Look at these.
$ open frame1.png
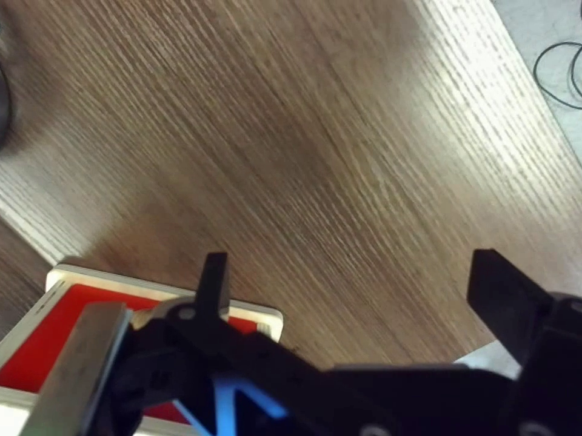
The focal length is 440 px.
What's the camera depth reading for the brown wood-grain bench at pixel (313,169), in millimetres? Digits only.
252

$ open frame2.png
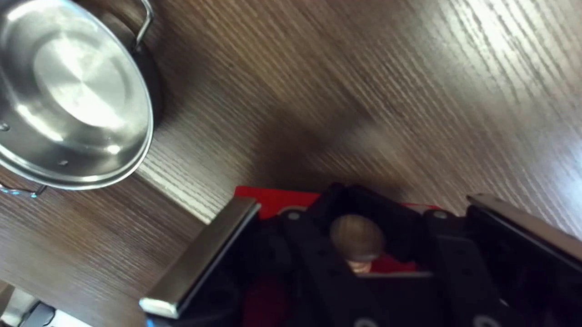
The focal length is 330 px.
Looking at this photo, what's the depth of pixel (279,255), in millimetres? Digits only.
112

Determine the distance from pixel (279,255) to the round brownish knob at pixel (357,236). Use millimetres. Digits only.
44

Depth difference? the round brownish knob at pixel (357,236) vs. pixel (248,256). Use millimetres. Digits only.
25

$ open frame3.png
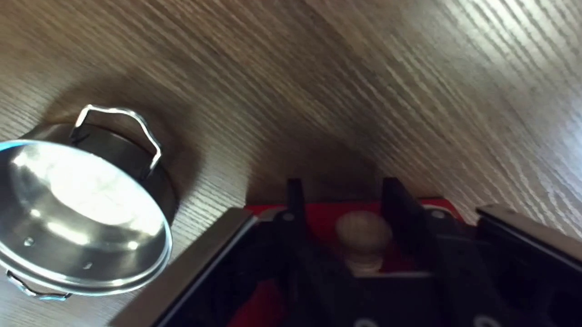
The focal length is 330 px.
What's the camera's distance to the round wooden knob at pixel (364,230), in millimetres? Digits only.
145

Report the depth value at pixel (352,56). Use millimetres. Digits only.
151

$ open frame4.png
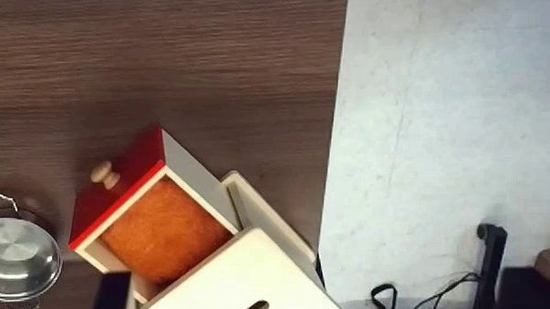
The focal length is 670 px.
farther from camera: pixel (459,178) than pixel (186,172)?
Yes.

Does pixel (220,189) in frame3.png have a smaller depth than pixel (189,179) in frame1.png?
Yes.

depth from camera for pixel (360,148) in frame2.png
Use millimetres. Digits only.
195

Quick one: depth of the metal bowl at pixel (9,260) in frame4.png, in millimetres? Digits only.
650

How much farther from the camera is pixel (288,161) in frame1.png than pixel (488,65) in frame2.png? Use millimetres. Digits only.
81

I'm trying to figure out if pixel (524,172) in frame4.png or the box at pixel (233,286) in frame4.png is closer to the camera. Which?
box at pixel (233,286) in frame4.png

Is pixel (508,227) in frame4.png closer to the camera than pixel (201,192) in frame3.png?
No.

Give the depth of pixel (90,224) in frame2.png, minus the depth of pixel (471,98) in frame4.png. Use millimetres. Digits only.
-1310

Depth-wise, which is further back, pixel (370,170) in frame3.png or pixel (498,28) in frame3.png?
pixel (370,170) in frame3.png

